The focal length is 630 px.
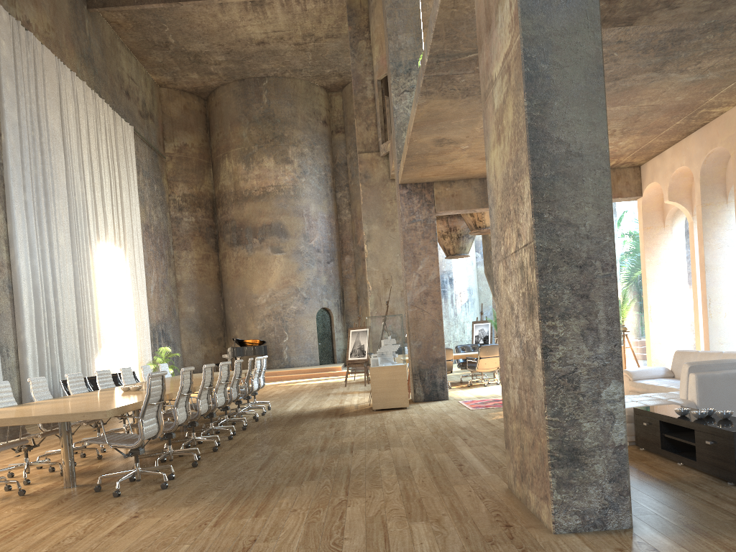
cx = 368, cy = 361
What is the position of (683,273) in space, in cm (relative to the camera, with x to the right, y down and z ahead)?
(1429, -399, 2864)

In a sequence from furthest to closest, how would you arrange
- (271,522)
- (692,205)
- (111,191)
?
(111,191), (692,205), (271,522)

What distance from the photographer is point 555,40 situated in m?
3.43

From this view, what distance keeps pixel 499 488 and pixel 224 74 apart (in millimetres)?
23320

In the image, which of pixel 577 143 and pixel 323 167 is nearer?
pixel 577 143

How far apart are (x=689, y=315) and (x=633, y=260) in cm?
358

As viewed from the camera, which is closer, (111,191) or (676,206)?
(676,206)

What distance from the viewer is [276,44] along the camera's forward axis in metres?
21.7

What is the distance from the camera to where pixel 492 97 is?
418 centimetres

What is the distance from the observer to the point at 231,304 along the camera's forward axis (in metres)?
25.4

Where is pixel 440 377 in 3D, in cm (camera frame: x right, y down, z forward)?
(128, 29, 1120)

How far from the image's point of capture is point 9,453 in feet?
27.9

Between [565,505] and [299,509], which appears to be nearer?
[565,505]

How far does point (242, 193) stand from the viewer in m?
24.6

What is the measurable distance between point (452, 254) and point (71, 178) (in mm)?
11142

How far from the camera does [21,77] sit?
1368 cm

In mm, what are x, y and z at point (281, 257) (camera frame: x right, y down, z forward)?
(-3356, -4020, 24477)

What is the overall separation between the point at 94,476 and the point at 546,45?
18.2 feet

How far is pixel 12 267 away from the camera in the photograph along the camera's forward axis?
13051mm

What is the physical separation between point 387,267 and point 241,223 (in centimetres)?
902

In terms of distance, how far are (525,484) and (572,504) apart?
58 centimetres

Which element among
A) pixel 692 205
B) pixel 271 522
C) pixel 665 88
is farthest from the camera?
pixel 692 205

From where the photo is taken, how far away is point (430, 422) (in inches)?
334
